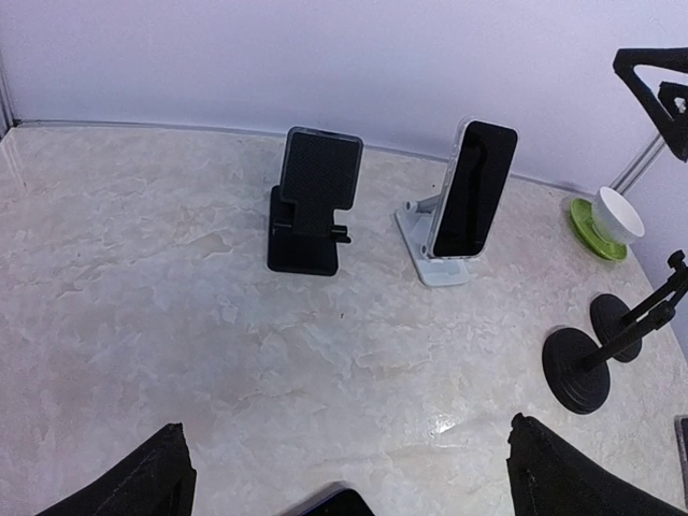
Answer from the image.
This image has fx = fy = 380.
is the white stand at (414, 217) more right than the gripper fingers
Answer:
Yes
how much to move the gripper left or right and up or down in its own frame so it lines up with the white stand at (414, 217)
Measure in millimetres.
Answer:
85 mm right / 67 mm down
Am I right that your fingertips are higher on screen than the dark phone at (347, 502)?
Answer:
Yes
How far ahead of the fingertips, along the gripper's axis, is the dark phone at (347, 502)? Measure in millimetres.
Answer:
About 77 mm
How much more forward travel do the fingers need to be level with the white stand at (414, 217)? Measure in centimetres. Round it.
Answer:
About 37 cm
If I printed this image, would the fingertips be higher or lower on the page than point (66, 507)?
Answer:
Higher
